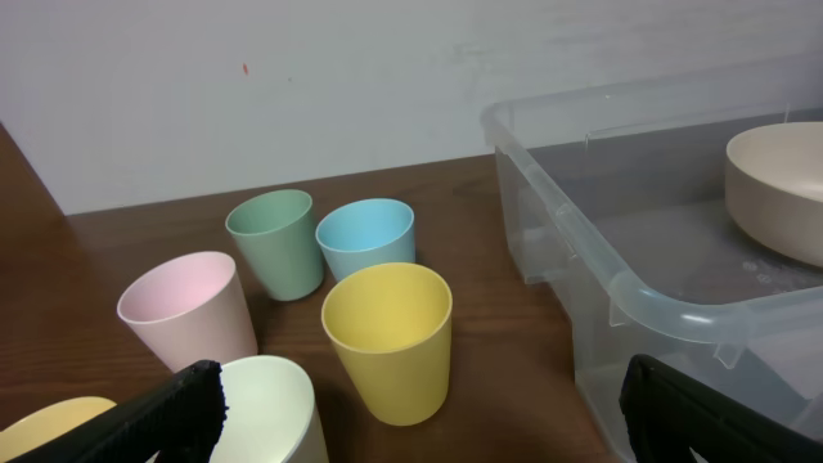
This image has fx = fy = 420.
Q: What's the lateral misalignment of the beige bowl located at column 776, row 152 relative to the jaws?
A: right by 33 cm
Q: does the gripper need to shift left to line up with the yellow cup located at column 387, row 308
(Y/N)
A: Y
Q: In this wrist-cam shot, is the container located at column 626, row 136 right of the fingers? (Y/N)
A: Y
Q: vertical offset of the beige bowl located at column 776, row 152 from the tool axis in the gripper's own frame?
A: down by 3 cm
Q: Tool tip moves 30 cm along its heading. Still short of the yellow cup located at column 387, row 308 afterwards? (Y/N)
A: N
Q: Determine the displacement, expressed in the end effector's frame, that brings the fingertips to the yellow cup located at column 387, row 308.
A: left by 2 cm, then down by 10 cm, then forward by 16 cm
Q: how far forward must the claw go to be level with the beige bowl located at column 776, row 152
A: ~30 cm
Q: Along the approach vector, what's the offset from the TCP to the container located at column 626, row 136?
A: ~31 cm
